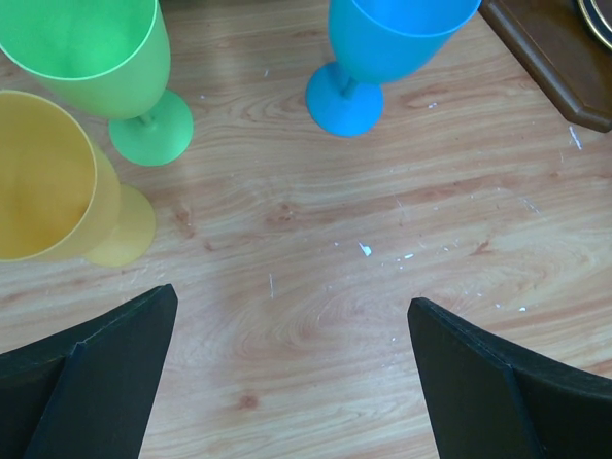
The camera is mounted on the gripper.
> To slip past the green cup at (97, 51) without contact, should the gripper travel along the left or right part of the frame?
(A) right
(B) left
A
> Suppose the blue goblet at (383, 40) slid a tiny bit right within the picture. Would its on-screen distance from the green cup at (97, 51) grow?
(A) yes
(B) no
A
